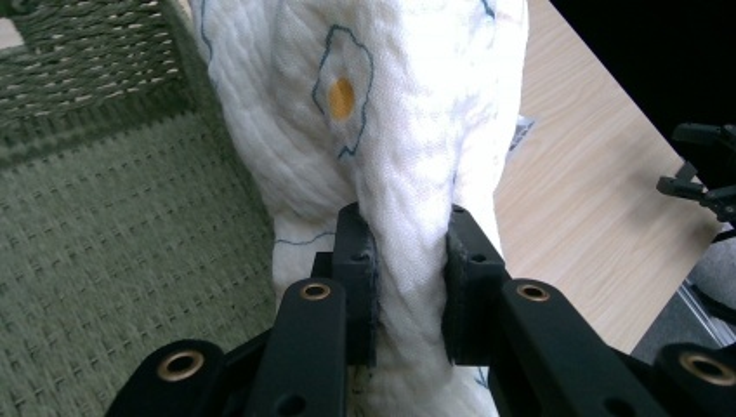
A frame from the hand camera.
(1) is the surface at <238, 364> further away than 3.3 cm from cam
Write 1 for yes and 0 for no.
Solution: 1
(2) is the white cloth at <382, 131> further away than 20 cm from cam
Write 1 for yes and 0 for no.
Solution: 0
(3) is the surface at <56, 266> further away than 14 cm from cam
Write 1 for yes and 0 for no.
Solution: 1
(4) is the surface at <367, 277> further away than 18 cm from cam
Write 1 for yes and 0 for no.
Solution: 0
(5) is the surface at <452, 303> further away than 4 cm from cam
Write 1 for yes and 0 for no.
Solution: 1
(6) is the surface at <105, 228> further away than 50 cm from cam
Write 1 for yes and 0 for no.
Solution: 0
